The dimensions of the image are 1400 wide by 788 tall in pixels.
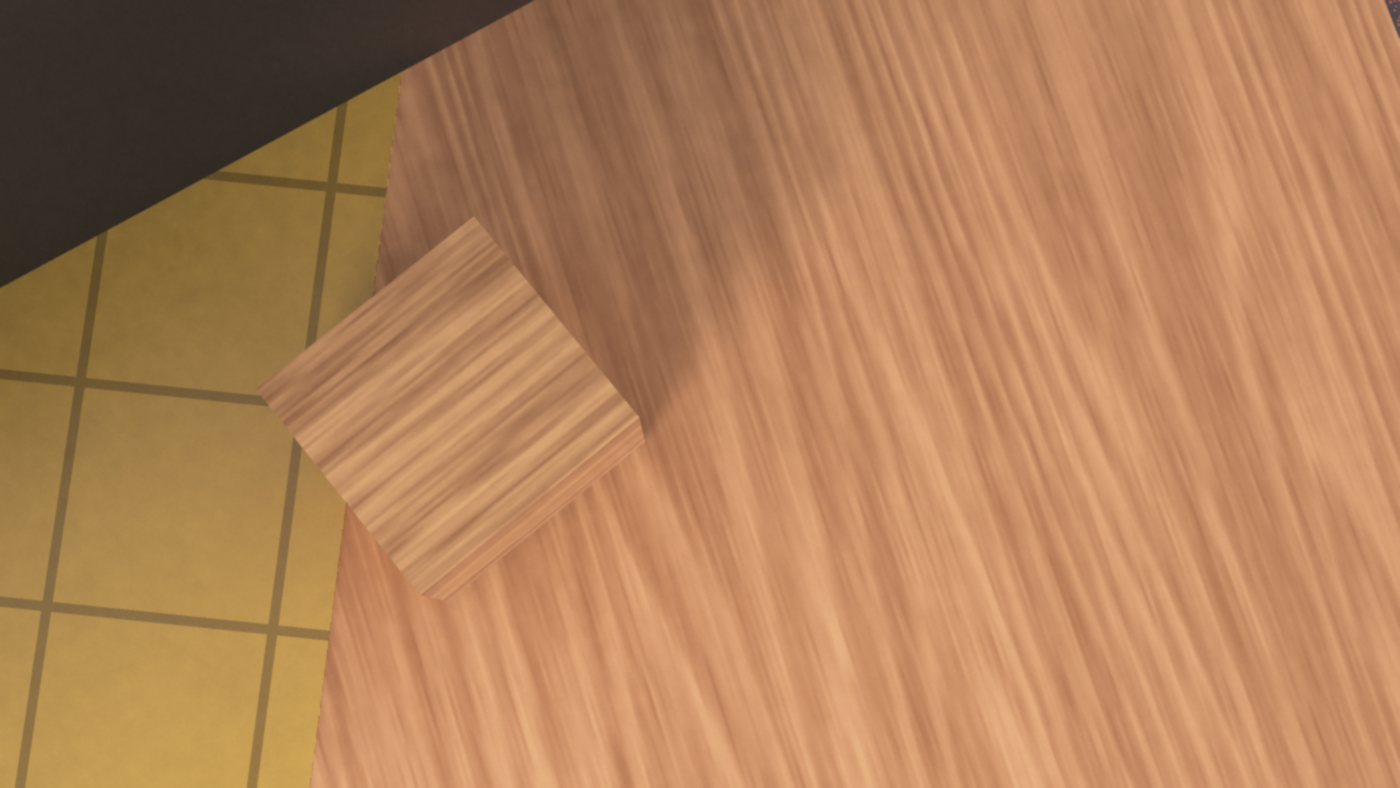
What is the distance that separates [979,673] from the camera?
1.201 feet

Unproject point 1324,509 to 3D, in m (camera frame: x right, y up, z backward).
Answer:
(0.123, -0.023, -0.371)

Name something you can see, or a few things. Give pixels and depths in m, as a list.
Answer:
- block [454,413]: 0.334 m

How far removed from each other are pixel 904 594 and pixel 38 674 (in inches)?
6.63

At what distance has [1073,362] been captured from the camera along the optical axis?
1.229 ft

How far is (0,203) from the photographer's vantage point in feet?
1.110

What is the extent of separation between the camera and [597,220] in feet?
1.241

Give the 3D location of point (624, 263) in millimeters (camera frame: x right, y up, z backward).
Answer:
(-15, 26, -377)

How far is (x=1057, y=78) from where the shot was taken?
38.2cm

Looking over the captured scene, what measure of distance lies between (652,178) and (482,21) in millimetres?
47

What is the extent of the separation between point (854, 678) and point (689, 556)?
40 mm

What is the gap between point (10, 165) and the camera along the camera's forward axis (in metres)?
0.326

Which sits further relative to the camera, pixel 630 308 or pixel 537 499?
pixel 630 308

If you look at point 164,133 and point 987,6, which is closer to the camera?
point 164,133

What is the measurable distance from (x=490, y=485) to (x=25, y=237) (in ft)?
0.346

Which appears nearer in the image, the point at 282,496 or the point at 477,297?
the point at 477,297

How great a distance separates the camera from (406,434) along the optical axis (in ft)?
1.093

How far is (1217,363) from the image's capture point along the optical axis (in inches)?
14.75
